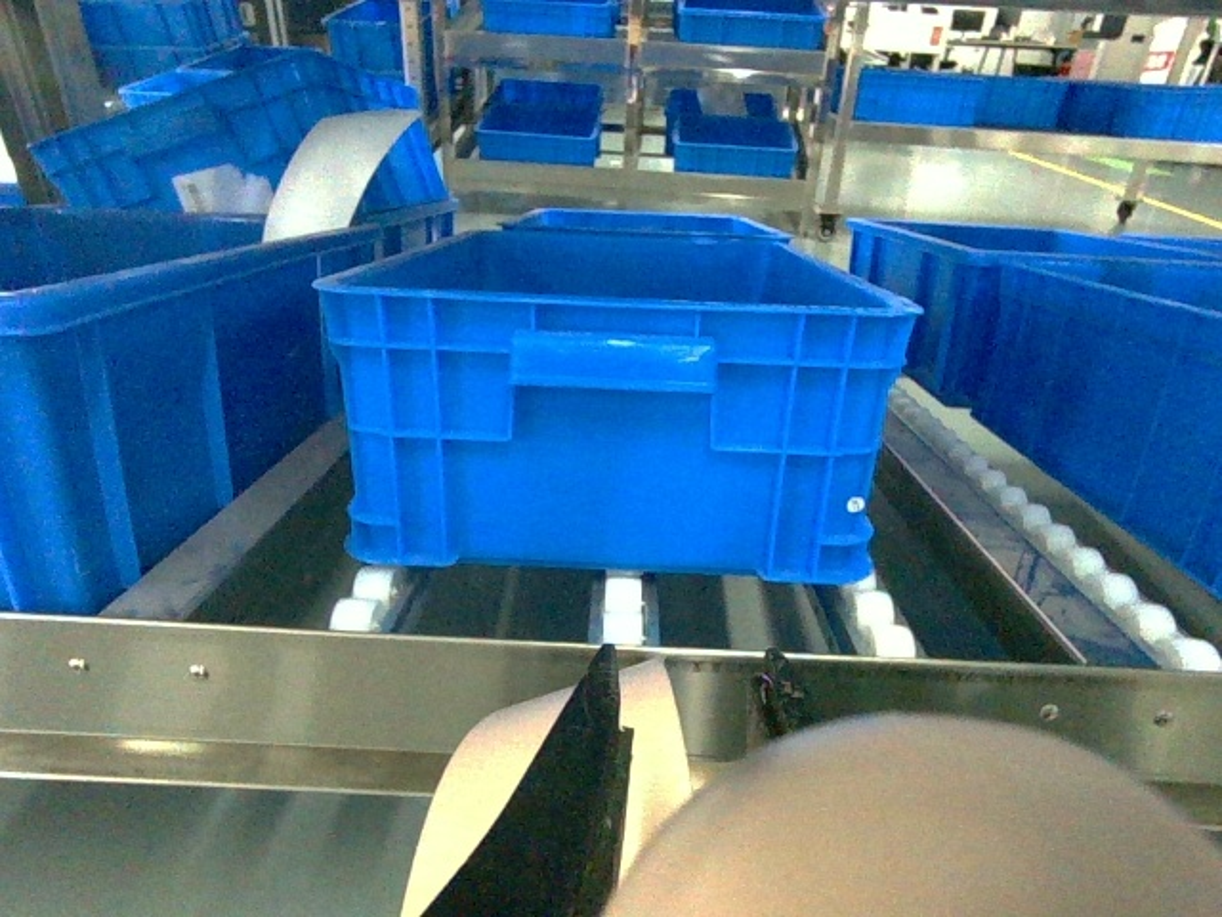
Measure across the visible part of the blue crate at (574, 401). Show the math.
Real size ≈ 29.1 cm
Opposite edges: (343, 391), (883, 415)
Apparent size = √((883 − 343)² + (415 − 391)²) = 541 px
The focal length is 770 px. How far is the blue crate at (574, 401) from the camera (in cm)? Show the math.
Depth = focal length × real size ÷ apparent size = 770 × 29.1 ÷ 541 = 41.4 cm
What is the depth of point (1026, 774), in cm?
6.7
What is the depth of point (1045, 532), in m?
0.571
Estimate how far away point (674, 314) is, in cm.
38.3
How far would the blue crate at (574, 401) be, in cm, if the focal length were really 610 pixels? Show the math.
Depth = focal length × real size ÷ apparent size = 610 × 29.1 ÷ 541 = 32.8 cm
